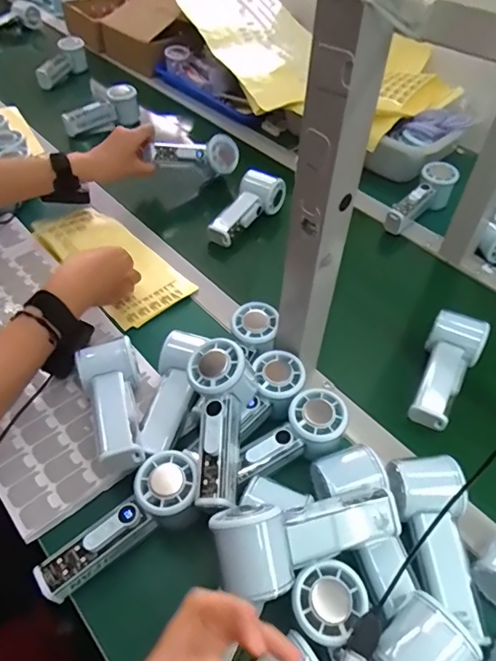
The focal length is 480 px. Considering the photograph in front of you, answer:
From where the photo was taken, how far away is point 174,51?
3.681 ft

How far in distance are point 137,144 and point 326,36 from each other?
50.5 cm

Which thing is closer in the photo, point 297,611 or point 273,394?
point 297,611

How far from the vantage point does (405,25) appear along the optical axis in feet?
0.979

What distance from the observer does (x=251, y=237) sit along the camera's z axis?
2.596ft

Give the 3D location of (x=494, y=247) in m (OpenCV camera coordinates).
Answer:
(0.364, -0.123, 0.708)

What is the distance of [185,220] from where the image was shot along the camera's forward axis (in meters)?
0.908

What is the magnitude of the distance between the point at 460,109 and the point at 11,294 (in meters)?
0.840

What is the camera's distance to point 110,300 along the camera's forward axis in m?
0.574

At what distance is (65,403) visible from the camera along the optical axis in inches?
20.87

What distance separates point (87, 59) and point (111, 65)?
0.220 ft

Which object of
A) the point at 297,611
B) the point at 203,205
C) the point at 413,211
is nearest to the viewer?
the point at 297,611

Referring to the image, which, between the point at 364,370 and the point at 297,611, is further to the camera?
the point at 364,370

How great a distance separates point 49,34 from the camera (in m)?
1.501

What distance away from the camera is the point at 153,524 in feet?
1.409

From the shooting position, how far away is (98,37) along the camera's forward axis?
4.000ft

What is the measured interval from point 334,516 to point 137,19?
136.4 centimetres

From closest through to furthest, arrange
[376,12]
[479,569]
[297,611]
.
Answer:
[376,12] → [297,611] → [479,569]

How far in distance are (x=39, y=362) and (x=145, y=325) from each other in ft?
0.547

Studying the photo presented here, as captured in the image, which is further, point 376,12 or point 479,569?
point 479,569

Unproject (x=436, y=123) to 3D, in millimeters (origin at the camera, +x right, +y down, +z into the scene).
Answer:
(335, -369, 850)

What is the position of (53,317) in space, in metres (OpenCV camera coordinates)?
(-0.208, -0.014, 0.512)

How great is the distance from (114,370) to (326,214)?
268 millimetres
